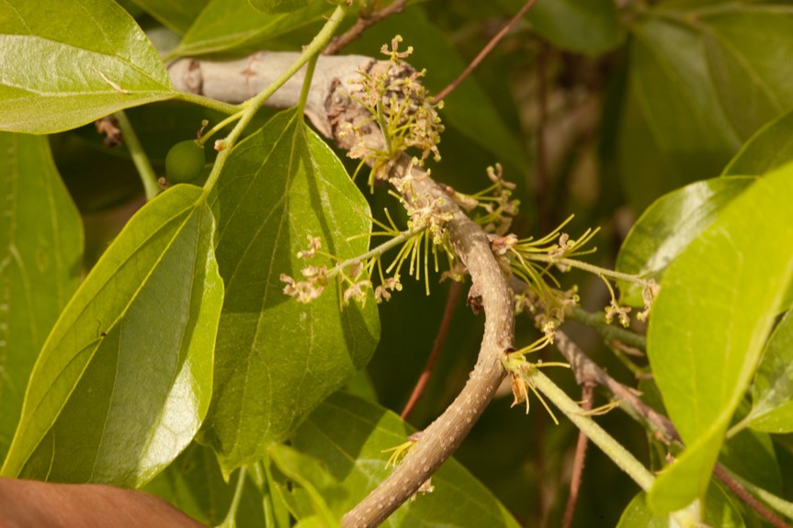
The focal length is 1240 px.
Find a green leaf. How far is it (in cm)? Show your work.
Pixel: (257, 305)
Edges: (260, 456), (299, 115)
Size in the image = sqrt((299 - 260)**2 + (456 - 115)**2) = 343 px
True size ~ 6.3 cm
Depth = focal length * true size / size in the image = 1240 * 6.3 / 343 = 22.8 cm
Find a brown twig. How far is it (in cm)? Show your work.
Pixel: (435, 349)
Edges: (405, 419), (460, 283)
Size in the image = sqrt((460 - 405)**2 + (419 - 283)**2) = 147 px
True size ~ 3.1 cm
Depth = focal length * true size / size in the image = 1240 * 3.1 / 147 = 26.1 cm
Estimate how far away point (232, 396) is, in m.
0.223
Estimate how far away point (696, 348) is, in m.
0.176
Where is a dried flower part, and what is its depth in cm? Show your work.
Pixel: (391, 115)
Edges: (386, 177), (399, 36)
Size in the image = sqrt((399 - 386)**2 + (177 - 36)**2) = 142 px
True size ~ 2.6 cm
Depth = focal length * true size / size in the image = 1240 * 2.6 / 142 = 22.7 cm
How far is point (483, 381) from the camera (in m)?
0.196
